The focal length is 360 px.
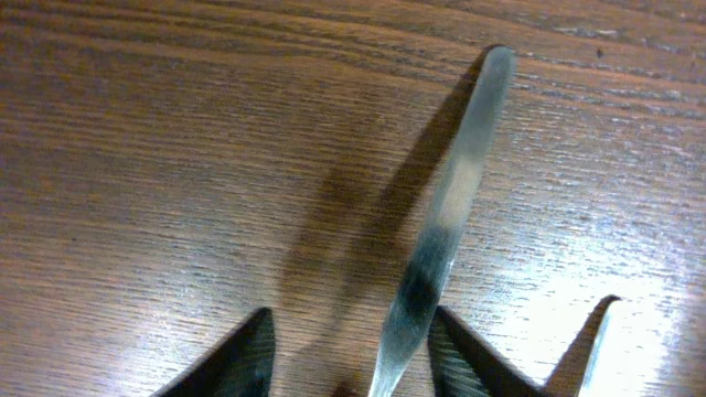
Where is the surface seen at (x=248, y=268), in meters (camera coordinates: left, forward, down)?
(0.029, 0.098, 0.019)

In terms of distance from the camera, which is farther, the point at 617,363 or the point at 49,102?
the point at 617,363

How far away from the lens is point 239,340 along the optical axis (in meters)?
0.07

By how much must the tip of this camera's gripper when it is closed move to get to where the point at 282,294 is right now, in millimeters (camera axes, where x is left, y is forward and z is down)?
(19, 6, -7)

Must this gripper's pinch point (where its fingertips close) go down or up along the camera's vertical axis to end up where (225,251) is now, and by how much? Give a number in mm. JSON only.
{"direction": "up", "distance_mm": 19}

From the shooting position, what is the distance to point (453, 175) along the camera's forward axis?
0.09 meters

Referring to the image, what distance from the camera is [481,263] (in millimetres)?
96

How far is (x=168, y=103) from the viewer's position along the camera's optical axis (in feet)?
0.28

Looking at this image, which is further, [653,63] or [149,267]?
[149,267]

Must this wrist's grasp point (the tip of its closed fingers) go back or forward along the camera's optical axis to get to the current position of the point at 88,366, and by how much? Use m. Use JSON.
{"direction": "forward", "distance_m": 0.018}

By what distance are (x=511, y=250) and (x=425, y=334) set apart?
0.03 meters

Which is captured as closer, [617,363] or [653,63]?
[653,63]

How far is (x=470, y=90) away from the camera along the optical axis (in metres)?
0.08

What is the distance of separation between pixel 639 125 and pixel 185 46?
0.344 ft

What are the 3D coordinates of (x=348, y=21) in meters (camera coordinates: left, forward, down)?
(0.001, 0.077, -0.038)

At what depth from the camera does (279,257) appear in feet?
0.32

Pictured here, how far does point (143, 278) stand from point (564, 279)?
117mm

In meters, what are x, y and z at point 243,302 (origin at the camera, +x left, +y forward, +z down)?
(0.032, 0.102, 0.030)

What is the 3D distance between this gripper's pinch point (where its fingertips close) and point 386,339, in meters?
0.01

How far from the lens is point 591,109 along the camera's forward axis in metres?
0.08

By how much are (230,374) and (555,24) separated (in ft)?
0.31

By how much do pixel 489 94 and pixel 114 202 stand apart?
9.7cm

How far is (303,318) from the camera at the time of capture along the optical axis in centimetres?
10.4

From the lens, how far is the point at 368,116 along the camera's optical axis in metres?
0.08

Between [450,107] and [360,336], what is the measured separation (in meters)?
0.07
